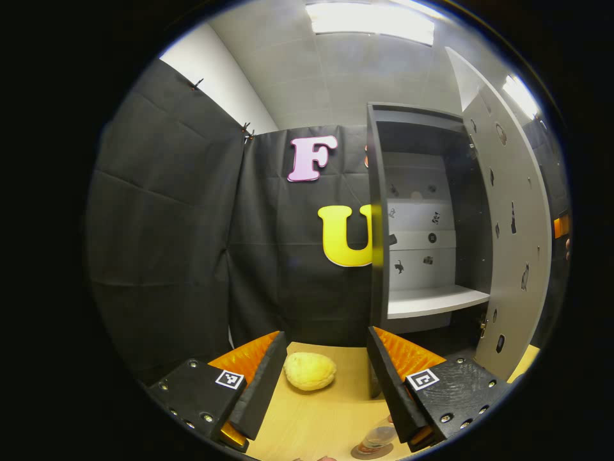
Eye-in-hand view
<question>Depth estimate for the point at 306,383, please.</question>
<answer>43.6 cm</answer>
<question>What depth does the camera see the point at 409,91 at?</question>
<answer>181.7 cm</answer>
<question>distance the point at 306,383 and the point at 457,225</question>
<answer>82.5 cm</answer>
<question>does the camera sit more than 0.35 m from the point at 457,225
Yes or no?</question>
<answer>Yes</answer>
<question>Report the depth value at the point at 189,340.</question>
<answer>73.8 cm</answer>
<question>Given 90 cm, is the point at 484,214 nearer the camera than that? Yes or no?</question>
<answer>Yes</answer>
